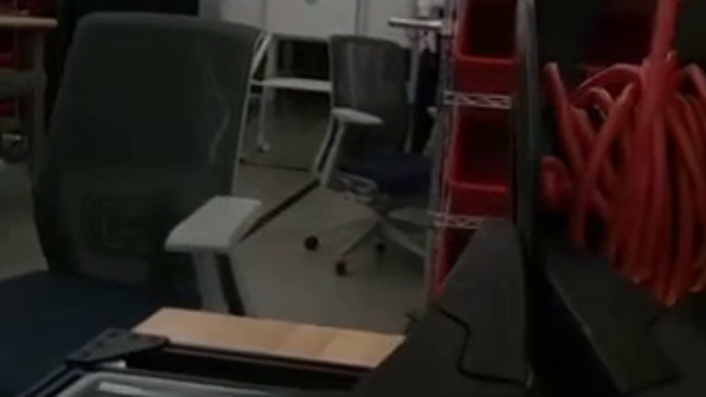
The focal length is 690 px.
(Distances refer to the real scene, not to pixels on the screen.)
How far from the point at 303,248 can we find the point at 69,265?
6.026 feet

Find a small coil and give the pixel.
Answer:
(643, 176)

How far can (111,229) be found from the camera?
61.76 inches

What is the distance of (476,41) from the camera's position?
180.3 centimetres

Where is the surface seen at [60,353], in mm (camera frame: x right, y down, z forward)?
(-465, 248, 1247)

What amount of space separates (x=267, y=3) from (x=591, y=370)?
495.8 centimetres

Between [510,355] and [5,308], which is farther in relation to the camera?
[5,308]

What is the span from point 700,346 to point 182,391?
1.933 feet

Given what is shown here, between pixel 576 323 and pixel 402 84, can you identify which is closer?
pixel 576 323

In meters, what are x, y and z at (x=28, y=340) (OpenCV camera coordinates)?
(-0.532, 0.233, 1.291)

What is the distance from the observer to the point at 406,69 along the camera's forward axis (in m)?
3.442

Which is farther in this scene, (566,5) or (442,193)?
(442,193)

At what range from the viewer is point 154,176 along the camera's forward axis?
1536 millimetres

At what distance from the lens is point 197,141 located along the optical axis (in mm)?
1511

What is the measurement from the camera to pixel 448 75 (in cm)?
180.4

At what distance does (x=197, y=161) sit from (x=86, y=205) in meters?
0.263

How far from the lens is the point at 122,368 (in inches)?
25.34

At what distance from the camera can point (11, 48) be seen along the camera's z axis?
12.518ft
